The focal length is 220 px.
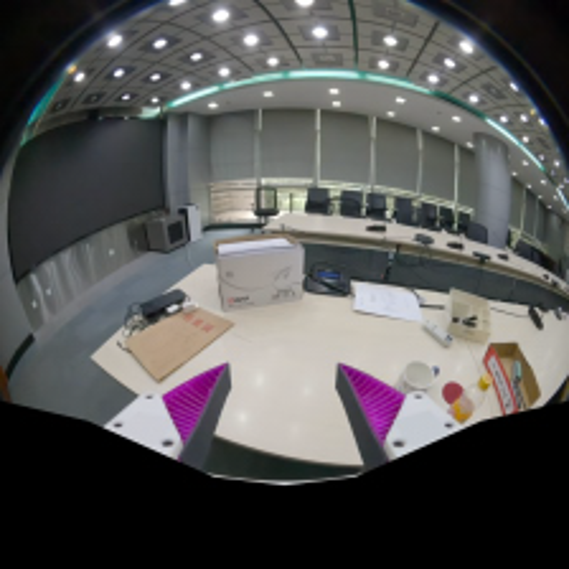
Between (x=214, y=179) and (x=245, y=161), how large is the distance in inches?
35.35

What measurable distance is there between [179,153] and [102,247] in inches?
98.06

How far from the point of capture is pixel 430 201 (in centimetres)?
460.9

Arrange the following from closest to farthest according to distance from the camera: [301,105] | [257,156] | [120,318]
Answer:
[120,318]
[301,105]
[257,156]

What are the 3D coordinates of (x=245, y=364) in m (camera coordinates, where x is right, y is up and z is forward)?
(-0.112, -0.227, 0.590)

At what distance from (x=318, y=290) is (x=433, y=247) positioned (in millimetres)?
1480

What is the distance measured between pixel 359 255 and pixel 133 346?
256.4cm

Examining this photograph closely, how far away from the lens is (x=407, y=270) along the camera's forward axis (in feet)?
8.72

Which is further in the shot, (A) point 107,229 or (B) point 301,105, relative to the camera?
(B) point 301,105

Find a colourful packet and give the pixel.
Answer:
(511,379)

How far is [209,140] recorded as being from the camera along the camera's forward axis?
173.06 inches

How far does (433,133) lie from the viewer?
11.957 feet

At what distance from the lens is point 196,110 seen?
3.42 m

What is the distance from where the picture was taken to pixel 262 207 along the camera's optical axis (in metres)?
5.06

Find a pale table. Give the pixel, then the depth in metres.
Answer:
(280, 356), 0.620 metres

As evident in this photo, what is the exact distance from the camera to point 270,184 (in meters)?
4.95

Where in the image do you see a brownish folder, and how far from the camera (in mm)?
(176,339), 657 mm

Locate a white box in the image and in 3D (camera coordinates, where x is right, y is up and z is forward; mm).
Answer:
(260, 270), at (-87, 48, 790)

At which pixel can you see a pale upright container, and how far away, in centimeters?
[466,316], 64.3 centimeters

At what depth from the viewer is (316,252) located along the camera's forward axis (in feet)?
8.92

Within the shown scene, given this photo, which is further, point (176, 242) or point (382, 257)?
point (176, 242)

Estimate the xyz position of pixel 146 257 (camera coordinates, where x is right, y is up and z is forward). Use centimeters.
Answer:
(-267.0, 50.1, 365.3)
